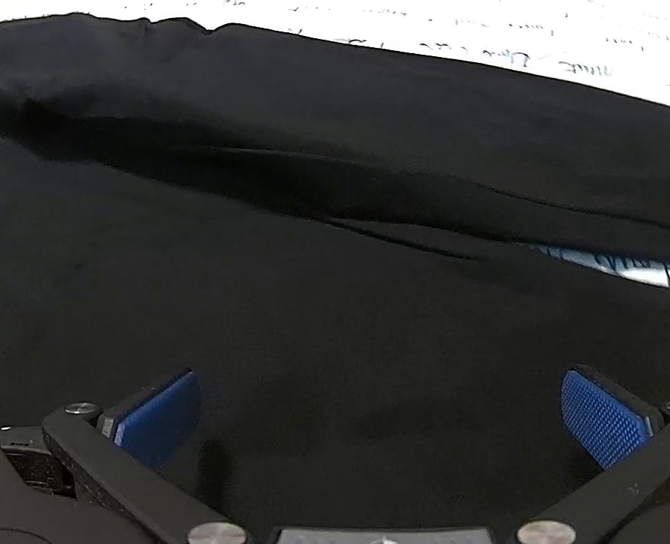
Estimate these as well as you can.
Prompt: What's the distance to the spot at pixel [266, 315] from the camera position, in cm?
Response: Close to 19.1 centimetres.

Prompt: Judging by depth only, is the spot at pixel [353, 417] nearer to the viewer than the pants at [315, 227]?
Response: yes

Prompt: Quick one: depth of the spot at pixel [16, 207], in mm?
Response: 230 millimetres from the camera.

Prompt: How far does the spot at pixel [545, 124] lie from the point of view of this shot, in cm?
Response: 27.7 centimetres.

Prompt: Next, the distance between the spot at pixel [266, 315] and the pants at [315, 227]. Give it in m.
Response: approx 0.048 metres

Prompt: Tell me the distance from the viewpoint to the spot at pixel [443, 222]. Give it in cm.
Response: The camera is 21.9 centimetres from the spot at pixel [443, 222].

